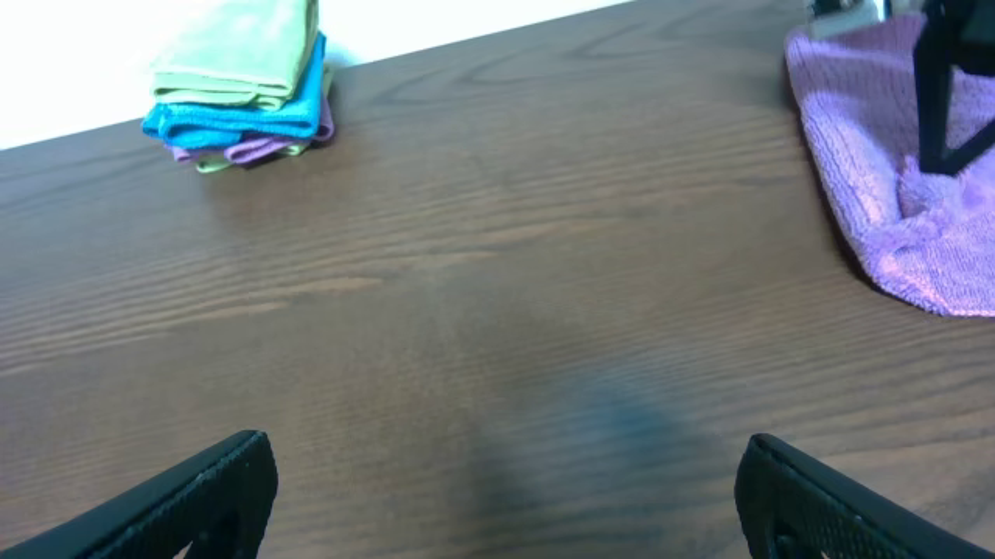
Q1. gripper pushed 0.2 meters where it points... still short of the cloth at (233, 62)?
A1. Yep.

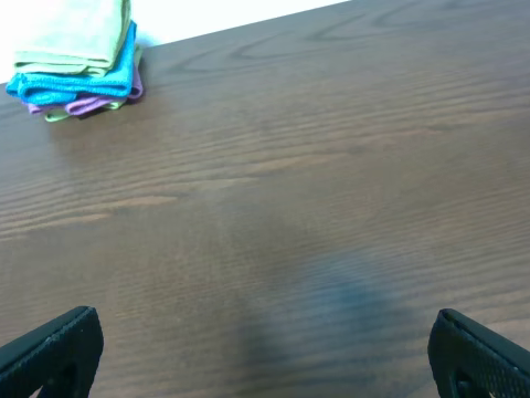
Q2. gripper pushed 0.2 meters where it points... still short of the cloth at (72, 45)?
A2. Yep.

